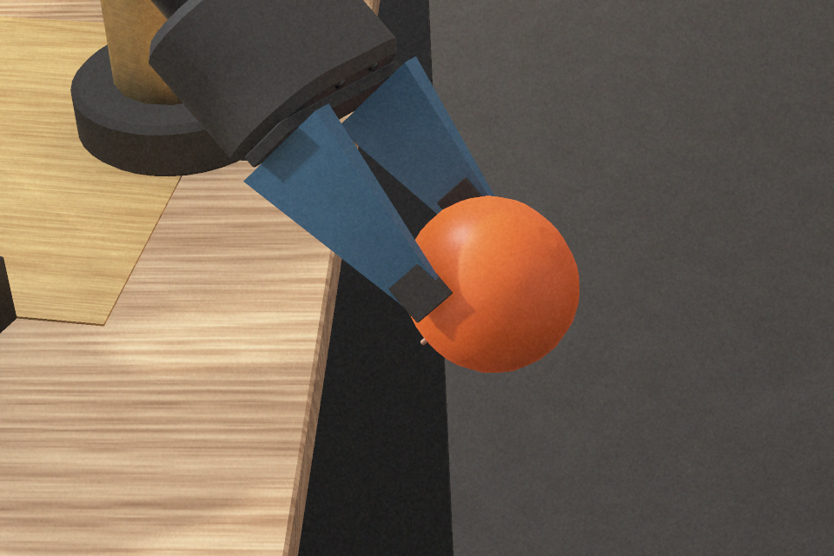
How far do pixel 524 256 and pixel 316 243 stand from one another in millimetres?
277

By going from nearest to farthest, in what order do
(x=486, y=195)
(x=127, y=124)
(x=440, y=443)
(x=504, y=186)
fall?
(x=486, y=195) → (x=127, y=124) → (x=440, y=443) → (x=504, y=186)

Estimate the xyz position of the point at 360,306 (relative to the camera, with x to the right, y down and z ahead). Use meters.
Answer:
(-0.057, 0.028, 1.866)

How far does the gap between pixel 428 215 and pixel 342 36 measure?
3.300 feet

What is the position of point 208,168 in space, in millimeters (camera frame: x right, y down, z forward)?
(-121, -64, 1080)

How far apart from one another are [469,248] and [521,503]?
1429mm

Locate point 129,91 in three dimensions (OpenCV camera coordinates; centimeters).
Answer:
(-16.7, -10.9, 108.4)

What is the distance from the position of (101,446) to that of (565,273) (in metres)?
0.260

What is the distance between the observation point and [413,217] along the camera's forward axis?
179.6cm

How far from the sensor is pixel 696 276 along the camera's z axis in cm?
249.7

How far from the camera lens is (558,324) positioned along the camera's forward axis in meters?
0.780

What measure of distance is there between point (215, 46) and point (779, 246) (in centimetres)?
188.6

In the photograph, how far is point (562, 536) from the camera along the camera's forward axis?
2.120m

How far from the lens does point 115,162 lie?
108.3 cm

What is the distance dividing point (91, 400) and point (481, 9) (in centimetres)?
225.8

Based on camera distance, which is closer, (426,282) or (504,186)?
(426,282)

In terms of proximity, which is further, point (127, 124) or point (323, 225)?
point (127, 124)

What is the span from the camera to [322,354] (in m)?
0.969

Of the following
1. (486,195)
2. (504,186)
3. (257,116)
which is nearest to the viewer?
(257,116)

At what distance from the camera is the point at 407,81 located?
0.829 meters

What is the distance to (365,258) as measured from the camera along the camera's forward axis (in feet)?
2.515

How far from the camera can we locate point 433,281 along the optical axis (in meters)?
0.760
